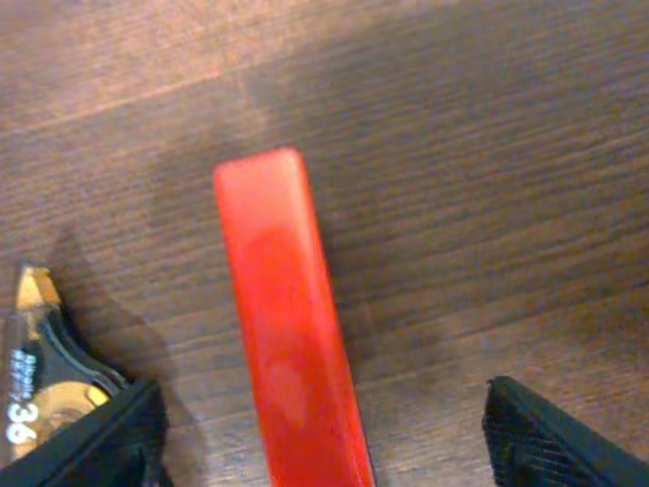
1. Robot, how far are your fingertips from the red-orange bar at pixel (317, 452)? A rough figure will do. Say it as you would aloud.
one centimetre
